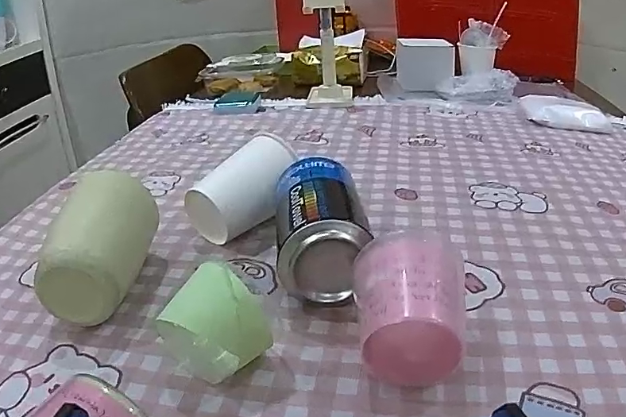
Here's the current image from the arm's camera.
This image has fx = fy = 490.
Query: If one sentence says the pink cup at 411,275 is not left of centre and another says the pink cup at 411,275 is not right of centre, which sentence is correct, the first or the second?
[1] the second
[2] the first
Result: 2
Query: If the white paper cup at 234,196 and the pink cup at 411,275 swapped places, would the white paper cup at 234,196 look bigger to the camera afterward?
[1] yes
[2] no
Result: 1
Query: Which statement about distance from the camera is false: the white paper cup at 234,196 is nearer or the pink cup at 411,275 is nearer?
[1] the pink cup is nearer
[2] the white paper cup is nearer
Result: 2
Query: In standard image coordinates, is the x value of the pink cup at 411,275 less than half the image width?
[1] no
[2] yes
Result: 1
